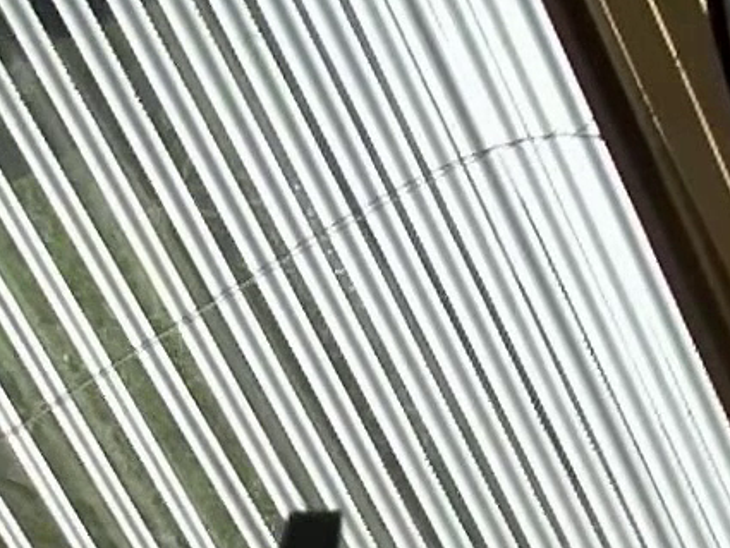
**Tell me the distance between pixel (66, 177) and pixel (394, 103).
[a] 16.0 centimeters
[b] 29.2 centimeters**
a

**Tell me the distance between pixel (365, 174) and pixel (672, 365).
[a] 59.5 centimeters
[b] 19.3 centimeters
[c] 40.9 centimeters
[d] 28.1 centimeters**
b

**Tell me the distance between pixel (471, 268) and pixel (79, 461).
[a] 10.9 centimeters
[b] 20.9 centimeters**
b

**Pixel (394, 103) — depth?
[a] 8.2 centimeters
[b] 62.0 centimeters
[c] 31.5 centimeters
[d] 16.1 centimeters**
b

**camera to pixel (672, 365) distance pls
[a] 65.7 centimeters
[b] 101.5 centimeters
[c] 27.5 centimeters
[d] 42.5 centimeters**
a

